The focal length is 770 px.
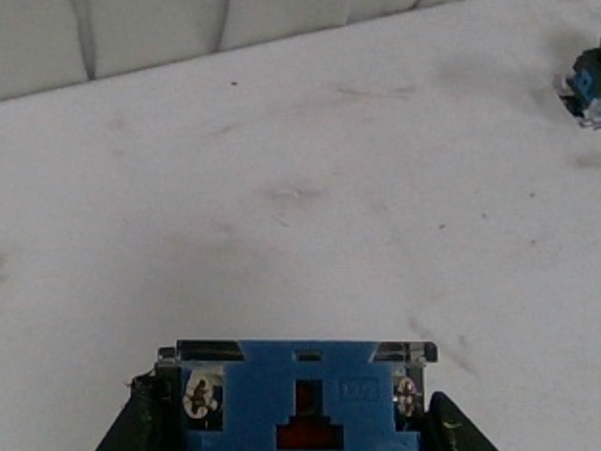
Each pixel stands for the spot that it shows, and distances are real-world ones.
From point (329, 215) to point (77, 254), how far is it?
0.459 feet

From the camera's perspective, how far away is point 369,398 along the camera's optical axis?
91mm

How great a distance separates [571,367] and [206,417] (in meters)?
0.336

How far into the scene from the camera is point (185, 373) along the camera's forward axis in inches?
3.58

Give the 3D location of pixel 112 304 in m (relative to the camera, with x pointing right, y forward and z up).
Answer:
(-0.097, 0.387, -0.041)

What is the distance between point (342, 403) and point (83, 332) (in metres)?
0.309

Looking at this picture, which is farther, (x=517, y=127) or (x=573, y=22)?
(x=573, y=22)

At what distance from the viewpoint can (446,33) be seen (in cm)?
52.5

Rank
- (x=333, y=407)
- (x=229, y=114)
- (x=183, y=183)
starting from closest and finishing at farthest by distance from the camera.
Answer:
(x=333, y=407) → (x=183, y=183) → (x=229, y=114)

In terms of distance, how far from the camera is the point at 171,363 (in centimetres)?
9.2

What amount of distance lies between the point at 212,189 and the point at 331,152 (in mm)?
75

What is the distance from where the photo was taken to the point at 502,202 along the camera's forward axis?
0.447m

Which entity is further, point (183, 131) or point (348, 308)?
point (183, 131)

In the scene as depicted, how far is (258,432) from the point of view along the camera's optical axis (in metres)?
0.088

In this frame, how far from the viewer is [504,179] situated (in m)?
0.456

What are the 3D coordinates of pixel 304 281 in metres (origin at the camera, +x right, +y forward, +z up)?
(0.001, 0.405, -0.029)

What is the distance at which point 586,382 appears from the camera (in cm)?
38.6

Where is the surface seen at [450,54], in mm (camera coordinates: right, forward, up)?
(96, 513, 112)

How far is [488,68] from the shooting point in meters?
0.508

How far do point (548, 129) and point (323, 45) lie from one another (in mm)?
150

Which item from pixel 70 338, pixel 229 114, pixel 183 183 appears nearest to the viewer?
pixel 70 338

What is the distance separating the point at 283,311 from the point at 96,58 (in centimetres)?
19.6

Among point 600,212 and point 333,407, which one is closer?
point 333,407
